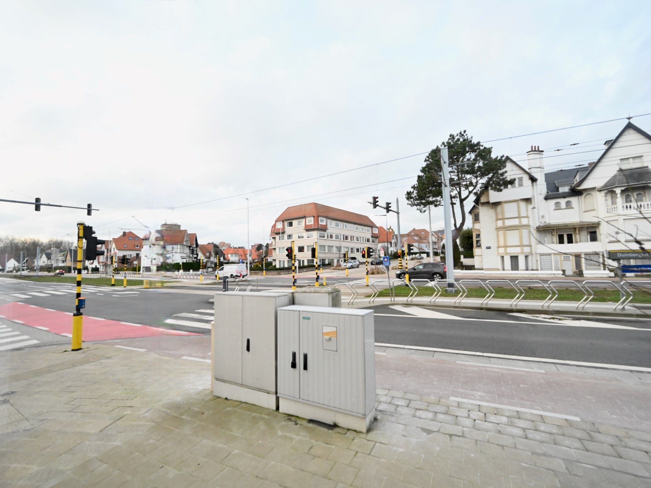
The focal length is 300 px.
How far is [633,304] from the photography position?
10.9 metres

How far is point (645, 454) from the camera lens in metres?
3.11

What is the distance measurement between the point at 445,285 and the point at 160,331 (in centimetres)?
1707

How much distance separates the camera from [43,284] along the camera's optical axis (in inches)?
1164

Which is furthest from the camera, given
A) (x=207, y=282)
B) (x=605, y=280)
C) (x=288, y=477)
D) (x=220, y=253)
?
(x=220, y=253)

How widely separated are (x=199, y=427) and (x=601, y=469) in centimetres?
415

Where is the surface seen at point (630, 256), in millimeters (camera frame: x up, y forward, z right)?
(-121, 2952, 2907)

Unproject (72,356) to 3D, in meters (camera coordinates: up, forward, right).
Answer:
(-2.59, 6.81, -5.83)

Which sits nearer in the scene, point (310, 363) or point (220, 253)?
point (310, 363)

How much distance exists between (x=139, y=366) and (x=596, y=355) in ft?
31.3

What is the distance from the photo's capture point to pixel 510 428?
3579mm

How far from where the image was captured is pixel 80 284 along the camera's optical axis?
7152 millimetres

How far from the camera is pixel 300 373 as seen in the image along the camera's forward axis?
12.3 ft

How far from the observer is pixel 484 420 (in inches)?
148

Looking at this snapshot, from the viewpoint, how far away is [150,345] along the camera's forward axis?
7.88 metres

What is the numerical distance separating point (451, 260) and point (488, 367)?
11218mm

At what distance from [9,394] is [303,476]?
522cm

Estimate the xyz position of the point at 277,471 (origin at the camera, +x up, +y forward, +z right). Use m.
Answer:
(-2.13, 2.82, -0.45)

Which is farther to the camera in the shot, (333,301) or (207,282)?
(207,282)

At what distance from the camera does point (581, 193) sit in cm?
3067

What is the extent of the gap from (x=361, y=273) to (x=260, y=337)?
3661 centimetres

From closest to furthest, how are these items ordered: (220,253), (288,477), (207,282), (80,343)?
(288,477) → (80,343) → (207,282) → (220,253)
